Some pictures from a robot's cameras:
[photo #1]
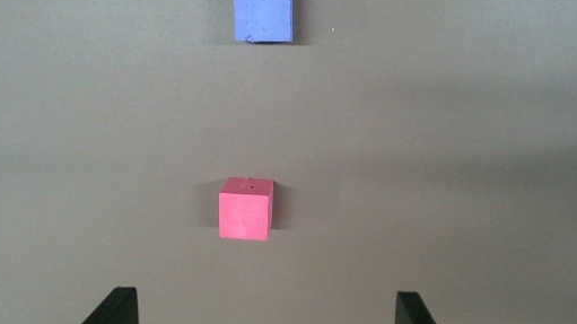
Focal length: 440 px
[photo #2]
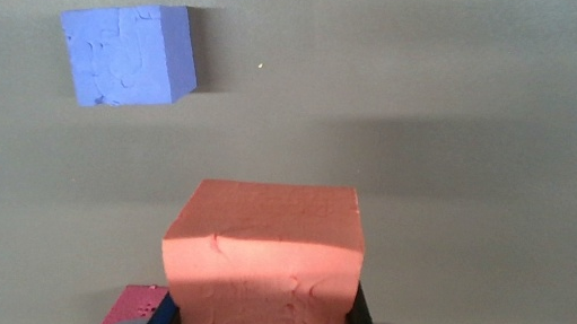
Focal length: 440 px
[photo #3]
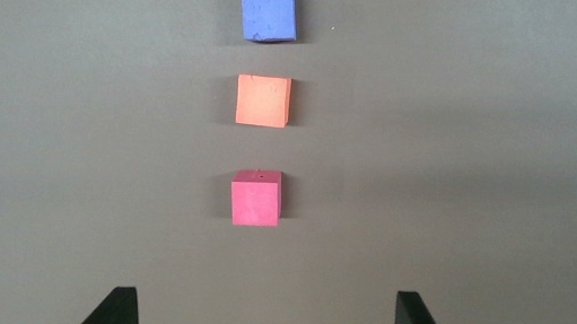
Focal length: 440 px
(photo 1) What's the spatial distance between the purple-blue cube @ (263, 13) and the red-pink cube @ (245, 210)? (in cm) 23.0 cm
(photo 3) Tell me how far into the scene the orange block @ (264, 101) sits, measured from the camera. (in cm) 53.9 cm
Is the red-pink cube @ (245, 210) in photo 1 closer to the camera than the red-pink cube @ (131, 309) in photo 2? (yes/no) No
